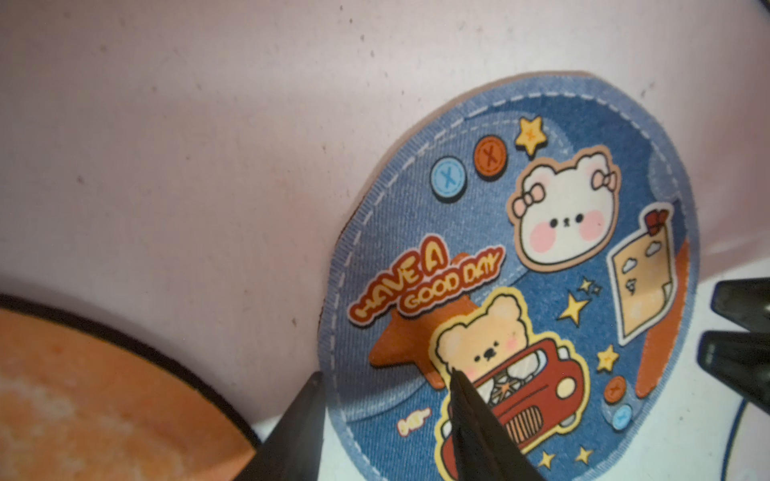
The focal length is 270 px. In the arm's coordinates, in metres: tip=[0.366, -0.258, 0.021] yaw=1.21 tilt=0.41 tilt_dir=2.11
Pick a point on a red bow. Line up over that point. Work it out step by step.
Red bow: at (656, 217)
Going straight down, the gripper lands at: (380, 377)
Offset right in the image ≈ 0.127 m
Offset up in the image ≈ 0.053 m
Image right, in the arm's axes = (cos(yaw), sin(yaw)) = (cos(1.21), sin(1.21)) = (0.353, 0.936)
Image up, in the arm's axes = (-sin(yaw), cos(yaw)) = (-0.936, 0.353)
Move = offset right * image right + offset up * image up = 0.127 * (0.353, 0.936) + 0.053 * (-0.936, 0.353) = (-0.005, 0.138) m
New position = tip + move = (0.366, -0.258) + (-0.005, 0.138) = (0.361, -0.120) m
Distance to move = sqrt((-0.005)^2 + 0.138^2) = 0.138 m
Lined up before moving (within 0.02 m)? 0.138 >= 0.02, so no
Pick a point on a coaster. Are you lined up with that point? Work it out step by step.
Coaster: at (514, 263)
Going straight down, the gripper lands at: (380, 377)
Offset right in the image ≈ 0.054 m
Offset up in the image ≈ 0.038 m
Image right, in the arm's axes = (cos(yaw), sin(yaw)) = (cos(1.21), sin(1.21)) = (0.353, 0.936)
Image up, in the arm's axes = (-sin(yaw), cos(yaw)) = (-0.936, 0.353)
Move = offset right * image right + offset up * image up = 0.054 * (0.353, 0.936) + 0.038 * (-0.936, 0.353) = (-0.017, 0.064) m
New position = tip + move = (0.366, -0.258) + (-0.017, 0.064) = (0.349, -0.194) m
Distance to move = sqrt((-0.017)^2 + 0.064^2) = 0.066 m
Lined up (within 0.02 m)? 0.066 >= 0.02, so no
